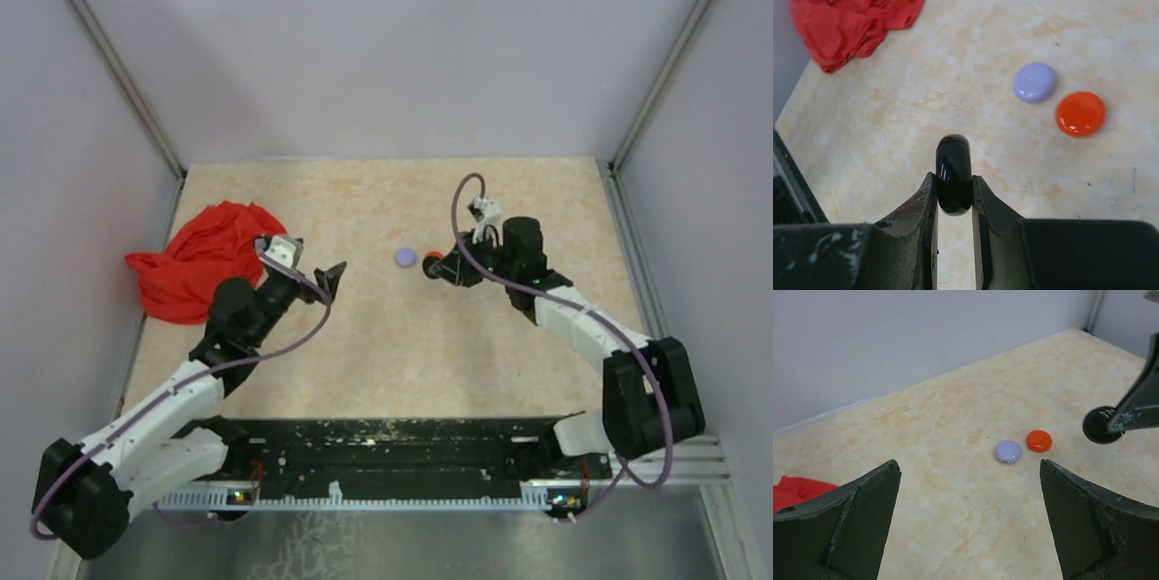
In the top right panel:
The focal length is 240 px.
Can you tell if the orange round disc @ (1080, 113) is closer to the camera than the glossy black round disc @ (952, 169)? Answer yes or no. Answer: No.
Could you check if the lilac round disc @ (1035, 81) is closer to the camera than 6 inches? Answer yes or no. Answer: No.
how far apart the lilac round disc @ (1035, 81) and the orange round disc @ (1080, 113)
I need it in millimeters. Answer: ~63 millimeters.
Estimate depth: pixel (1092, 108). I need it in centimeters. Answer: ~23.5 centimeters.
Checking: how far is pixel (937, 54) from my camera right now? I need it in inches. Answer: ~15.2 inches.
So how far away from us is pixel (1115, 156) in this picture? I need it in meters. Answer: ~0.234 meters.
